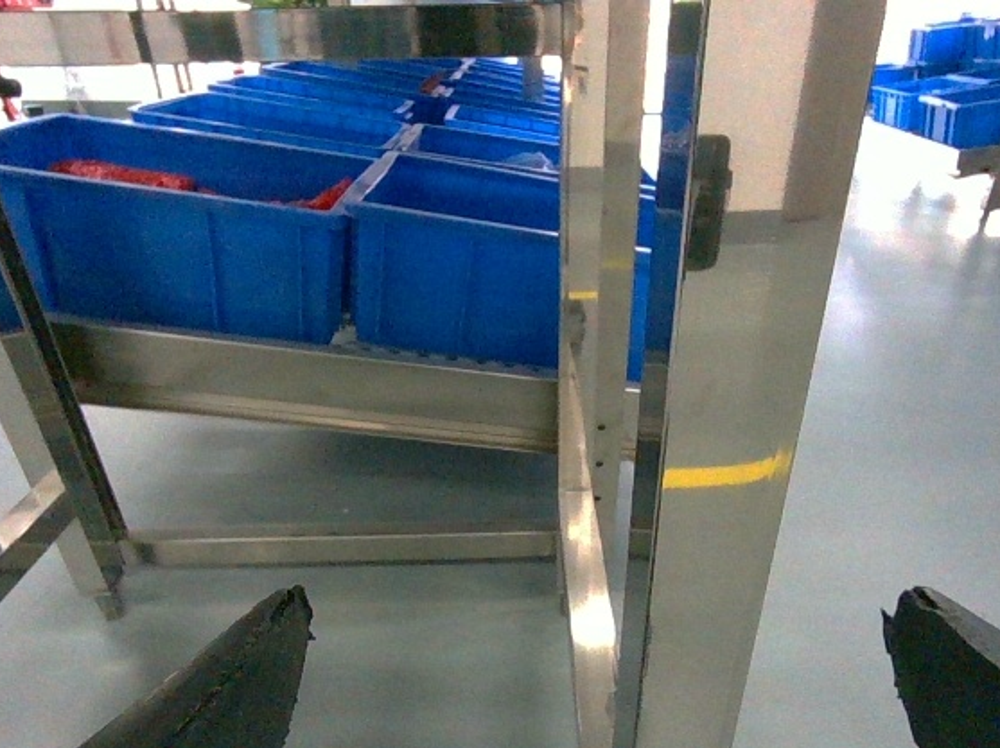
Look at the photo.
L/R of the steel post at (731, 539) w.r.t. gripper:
Right
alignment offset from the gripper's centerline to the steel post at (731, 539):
4.8 cm to the right / 5.6 cm down
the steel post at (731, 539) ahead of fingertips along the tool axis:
8.9 cm
